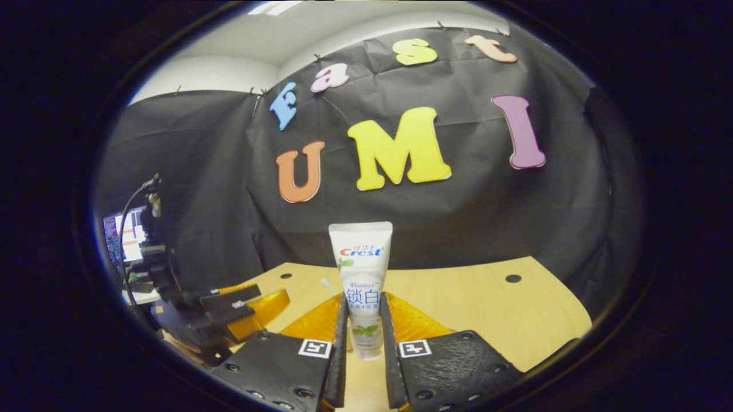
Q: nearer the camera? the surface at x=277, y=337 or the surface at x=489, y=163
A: the surface at x=277, y=337
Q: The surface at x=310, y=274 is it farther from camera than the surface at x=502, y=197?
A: yes
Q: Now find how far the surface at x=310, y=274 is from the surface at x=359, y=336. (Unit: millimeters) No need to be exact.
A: 657mm
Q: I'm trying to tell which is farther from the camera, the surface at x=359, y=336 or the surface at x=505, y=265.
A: the surface at x=505, y=265
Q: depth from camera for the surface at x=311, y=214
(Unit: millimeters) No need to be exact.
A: 814mm
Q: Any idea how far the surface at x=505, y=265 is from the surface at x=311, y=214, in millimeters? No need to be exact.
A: 840mm
